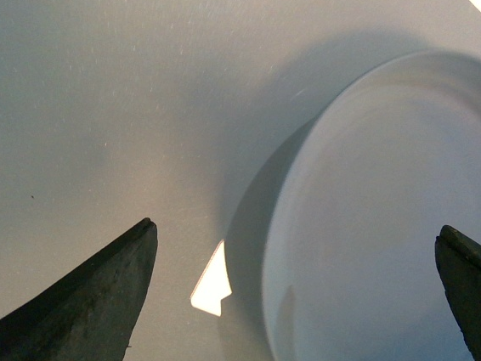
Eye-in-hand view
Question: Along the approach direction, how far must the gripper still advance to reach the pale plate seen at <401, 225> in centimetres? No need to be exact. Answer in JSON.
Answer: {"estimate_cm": 7}

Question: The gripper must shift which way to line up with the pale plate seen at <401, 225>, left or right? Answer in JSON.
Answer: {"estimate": "right"}

